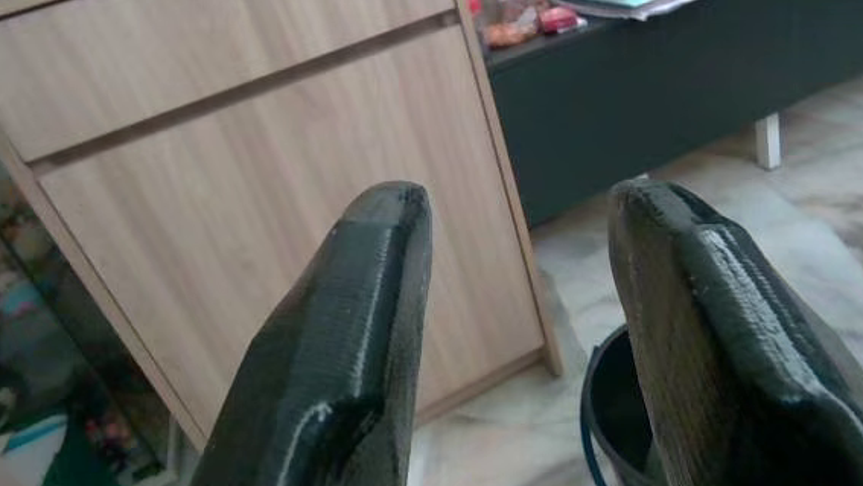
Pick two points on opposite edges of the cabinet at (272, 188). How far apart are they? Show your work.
Physical span: about 60.9 cm
Edge pixels: (61, 249), (500, 123)
Apparent span = sqrt((500 - 61)^2 + (249 - 123)^2) = 457 px
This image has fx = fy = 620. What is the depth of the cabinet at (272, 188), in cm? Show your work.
Depth = focal length * physical span / apparent span = 620 * 60.9 / 457 = 82.6 cm
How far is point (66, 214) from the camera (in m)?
0.777
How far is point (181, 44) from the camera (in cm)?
75.8
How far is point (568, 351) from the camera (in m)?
1.231
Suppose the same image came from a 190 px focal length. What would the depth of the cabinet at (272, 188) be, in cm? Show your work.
Depth = focal length * physical span / apparent span = 190 * 60.9 / 457 = 25.3 cm
